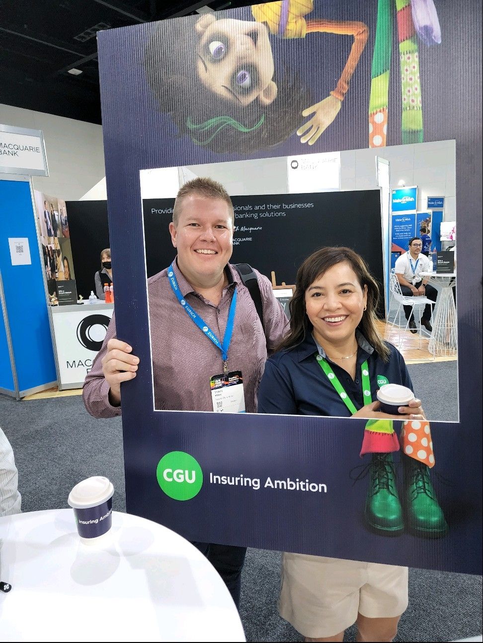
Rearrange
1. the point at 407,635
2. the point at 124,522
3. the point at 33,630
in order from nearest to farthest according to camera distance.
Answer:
1. the point at 33,630
2. the point at 124,522
3. the point at 407,635

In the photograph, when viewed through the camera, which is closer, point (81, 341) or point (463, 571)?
point (463, 571)

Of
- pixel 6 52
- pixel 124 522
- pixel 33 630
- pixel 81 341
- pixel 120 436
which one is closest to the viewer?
pixel 33 630

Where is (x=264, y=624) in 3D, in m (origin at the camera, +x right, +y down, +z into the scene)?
(0.09, 1.21, 1.63)

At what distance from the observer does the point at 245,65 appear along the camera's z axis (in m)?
0.78

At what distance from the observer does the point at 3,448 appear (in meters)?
1.59

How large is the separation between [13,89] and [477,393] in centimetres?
904

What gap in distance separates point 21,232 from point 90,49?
3.83m

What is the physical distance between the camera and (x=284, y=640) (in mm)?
823

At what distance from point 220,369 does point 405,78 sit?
26.7 inches

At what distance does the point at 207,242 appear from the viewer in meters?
0.89

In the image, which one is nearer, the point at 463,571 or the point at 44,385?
the point at 463,571

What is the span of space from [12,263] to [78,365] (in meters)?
1.39

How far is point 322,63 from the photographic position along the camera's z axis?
75 cm

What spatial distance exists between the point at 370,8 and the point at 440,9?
117 mm

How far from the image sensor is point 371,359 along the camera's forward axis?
0.88 meters

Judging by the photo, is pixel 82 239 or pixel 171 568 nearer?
pixel 171 568

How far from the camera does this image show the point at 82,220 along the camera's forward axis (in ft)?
20.8

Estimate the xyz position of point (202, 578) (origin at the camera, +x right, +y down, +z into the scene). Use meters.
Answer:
(-0.08, 0.50, 0.80)

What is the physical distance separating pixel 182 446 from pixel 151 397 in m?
0.13

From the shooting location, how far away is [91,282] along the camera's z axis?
6.73 m

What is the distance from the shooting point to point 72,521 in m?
1.01

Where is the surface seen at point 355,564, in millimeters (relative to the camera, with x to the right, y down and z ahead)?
(279, 598, 1005)
